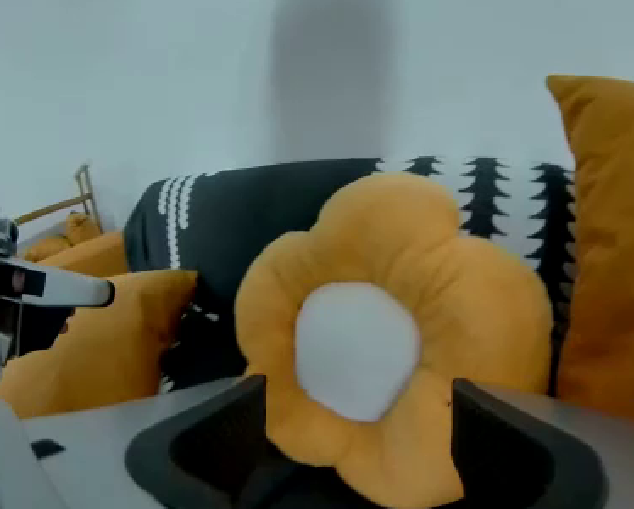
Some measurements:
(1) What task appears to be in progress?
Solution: The gripper appears to be grasping or handling a soft, flower-shaped cushion.
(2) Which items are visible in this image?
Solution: Cushions, patterned fabric, gripper jaws, a wall
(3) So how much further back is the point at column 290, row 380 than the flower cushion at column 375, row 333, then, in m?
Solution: 0.043 metres
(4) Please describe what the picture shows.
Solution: A yellow flower-shaped cushion with a white centre is positioned between two dark gripper jaws, with other orange-yellow cushions and a dark and white patterned fabric behind it against a pale wall.
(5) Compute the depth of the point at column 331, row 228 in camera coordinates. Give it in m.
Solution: 0.208 metres
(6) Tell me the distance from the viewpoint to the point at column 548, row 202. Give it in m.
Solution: 0.164 metres
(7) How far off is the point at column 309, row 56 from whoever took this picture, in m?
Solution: 0.322 metres
